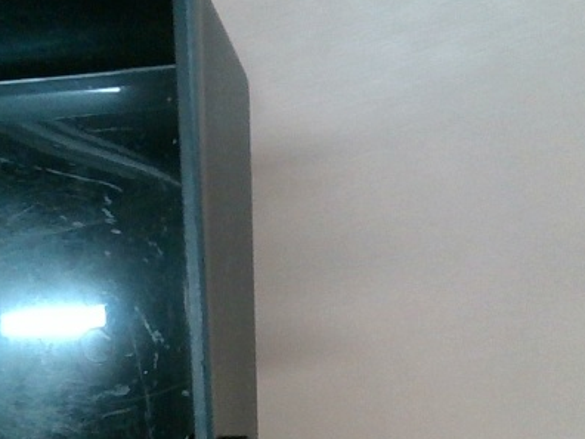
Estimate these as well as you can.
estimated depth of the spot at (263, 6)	29.4 cm
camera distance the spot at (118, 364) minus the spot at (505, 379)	-11.4 cm
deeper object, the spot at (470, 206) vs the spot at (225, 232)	the spot at (470, 206)
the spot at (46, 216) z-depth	21.8 cm
